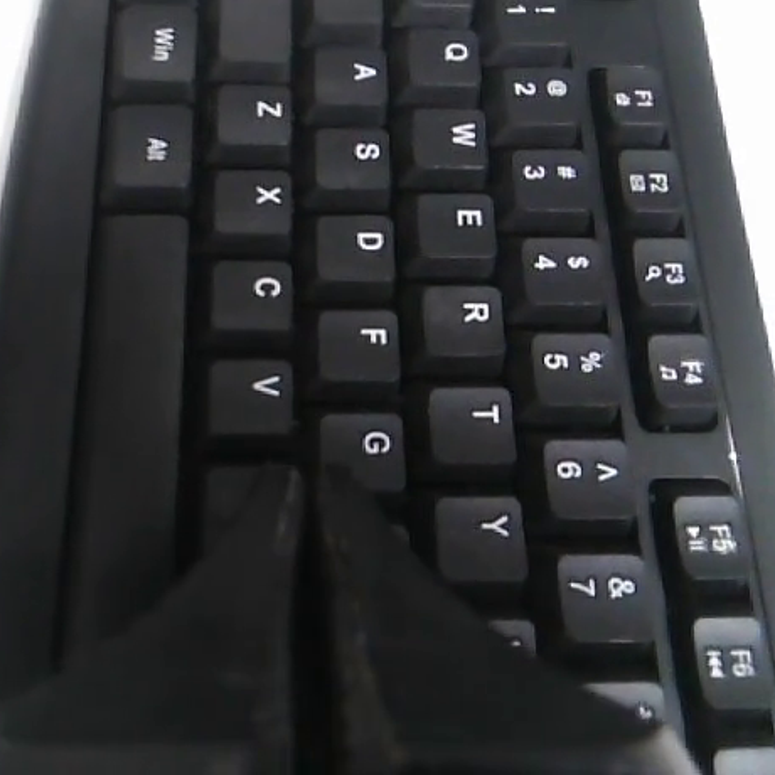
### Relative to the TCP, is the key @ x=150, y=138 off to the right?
No.

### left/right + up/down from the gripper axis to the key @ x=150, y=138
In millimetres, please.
Left: 29 millimetres and up: 53 millimetres.

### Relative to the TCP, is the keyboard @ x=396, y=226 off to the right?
Yes.

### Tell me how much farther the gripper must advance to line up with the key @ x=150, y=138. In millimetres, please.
About 63 millimetres.

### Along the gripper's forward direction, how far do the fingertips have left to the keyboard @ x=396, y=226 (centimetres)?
About 5 centimetres.

